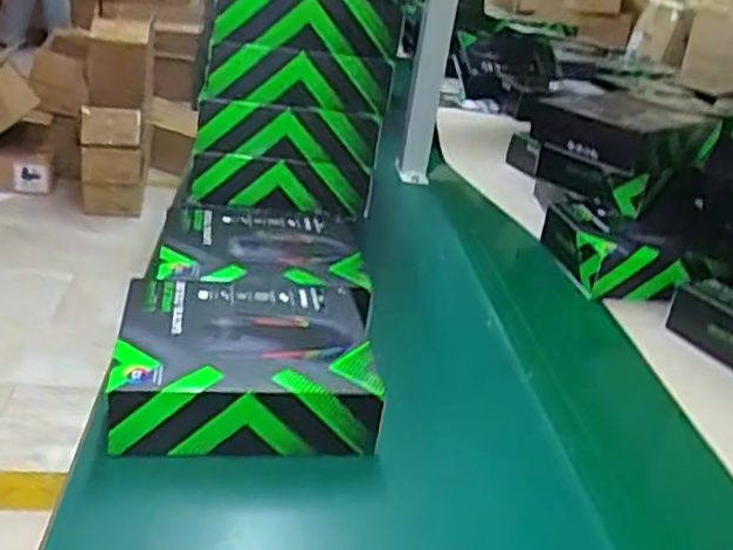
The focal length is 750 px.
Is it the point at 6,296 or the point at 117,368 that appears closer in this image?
the point at 117,368

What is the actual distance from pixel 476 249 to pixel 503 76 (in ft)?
1.64

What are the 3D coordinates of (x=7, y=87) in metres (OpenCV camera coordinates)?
(-1.089, -0.569, 2.227)

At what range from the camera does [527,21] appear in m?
2.68

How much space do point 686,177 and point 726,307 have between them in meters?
0.30

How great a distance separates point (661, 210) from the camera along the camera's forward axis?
100.7 centimetres

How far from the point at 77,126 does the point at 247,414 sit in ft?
6.97

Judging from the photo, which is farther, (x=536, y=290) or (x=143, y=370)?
(x=536, y=290)

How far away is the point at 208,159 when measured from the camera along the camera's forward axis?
739mm

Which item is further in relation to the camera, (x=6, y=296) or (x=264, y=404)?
(x=6, y=296)

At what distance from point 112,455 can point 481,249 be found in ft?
2.15

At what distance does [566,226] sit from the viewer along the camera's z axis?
89.7cm

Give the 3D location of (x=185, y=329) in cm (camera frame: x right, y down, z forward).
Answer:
(-13.3, 4.0, 54.3)

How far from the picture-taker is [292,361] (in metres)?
0.52

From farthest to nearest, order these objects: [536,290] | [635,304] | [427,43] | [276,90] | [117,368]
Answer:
1. [427,43]
2. [536,290]
3. [635,304]
4. [276,90]
5. [117,368]

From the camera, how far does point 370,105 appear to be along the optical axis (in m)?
0.75

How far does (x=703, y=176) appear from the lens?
0.93 m

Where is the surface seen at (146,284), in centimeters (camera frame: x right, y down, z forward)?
(-17.6, 0.8, 59.4)

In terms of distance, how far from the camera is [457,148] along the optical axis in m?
1.27

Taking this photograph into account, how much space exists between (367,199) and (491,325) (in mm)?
178

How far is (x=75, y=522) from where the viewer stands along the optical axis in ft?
1.58

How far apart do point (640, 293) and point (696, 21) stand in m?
1.87

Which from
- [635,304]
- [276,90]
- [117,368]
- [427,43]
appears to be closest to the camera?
[117,368]
